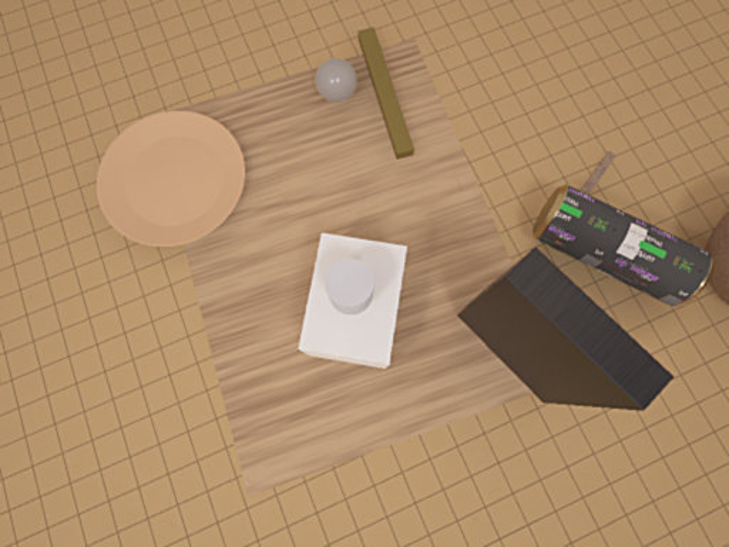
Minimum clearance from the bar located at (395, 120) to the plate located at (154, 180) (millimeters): 141 millimetres
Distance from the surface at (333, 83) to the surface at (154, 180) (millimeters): 193 millimetres
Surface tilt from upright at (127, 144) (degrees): 70°
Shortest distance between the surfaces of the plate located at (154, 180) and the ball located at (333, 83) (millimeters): 93 millimetres
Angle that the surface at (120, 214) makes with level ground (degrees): 20°
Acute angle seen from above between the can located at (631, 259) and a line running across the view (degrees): 29°
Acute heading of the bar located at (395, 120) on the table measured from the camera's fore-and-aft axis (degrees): 15°
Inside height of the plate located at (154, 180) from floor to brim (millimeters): 8 millimetres
